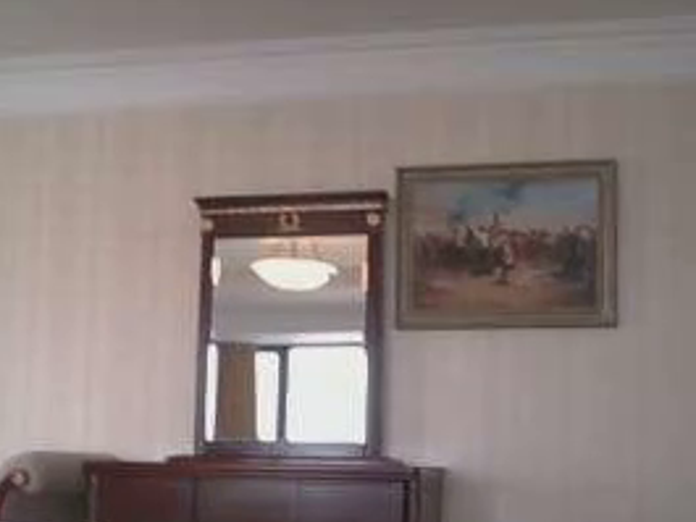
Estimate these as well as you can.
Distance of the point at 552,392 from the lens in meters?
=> 3.48
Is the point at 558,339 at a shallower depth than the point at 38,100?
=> yes
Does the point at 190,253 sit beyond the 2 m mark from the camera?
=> yes
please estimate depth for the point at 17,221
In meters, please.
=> 4.07
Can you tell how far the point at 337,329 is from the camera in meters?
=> 3.67
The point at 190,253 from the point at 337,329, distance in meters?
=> 0.64
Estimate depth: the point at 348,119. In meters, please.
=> 3.84
